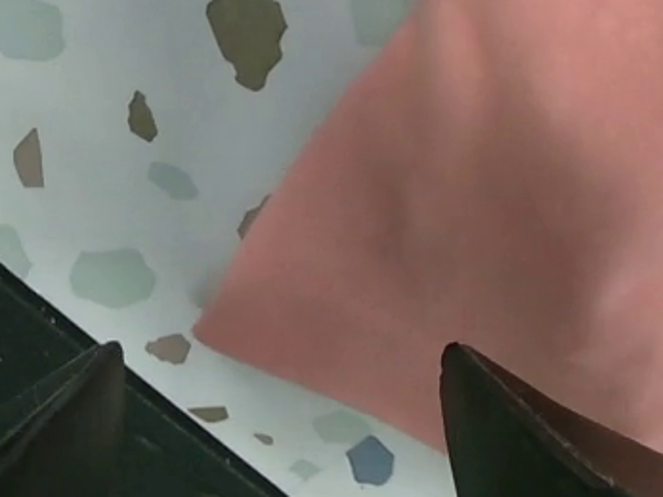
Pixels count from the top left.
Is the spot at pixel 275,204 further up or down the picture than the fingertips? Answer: In the picture, the spot at pixel 275,204 appears further up.
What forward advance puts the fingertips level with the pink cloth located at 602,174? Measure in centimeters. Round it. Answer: 3 centimeters forward.
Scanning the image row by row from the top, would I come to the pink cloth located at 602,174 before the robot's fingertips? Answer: Yes.
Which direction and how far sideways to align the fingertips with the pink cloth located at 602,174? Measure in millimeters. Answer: Should be 63 millimeters right.
